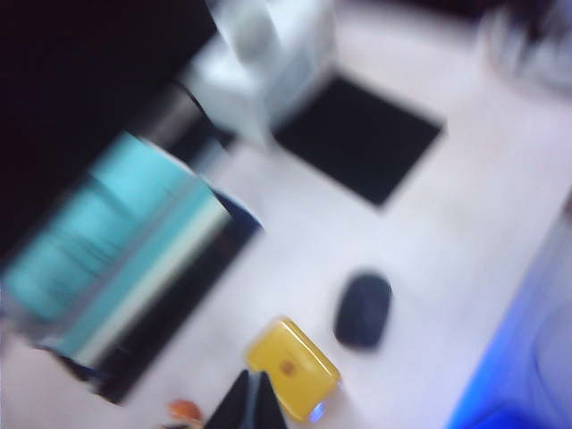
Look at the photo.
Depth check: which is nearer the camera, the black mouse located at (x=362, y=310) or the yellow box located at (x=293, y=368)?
yellow box
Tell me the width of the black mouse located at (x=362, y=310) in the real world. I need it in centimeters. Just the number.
6.2
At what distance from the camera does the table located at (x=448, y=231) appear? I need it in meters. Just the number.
0.545
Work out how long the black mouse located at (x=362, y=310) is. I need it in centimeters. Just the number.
9.9
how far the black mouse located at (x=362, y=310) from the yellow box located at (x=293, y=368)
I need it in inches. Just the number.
6.2
